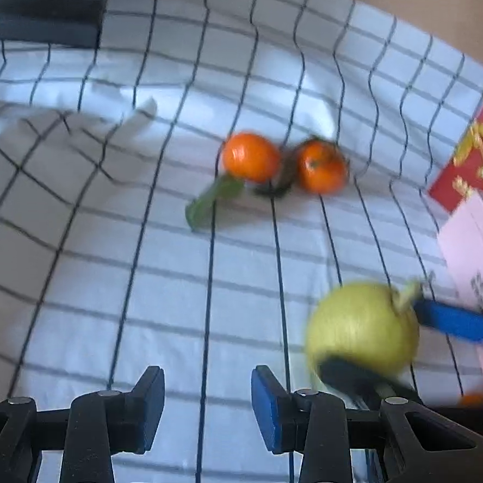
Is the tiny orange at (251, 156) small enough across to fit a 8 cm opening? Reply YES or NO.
YES
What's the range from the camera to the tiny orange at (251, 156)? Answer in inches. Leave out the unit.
11.7
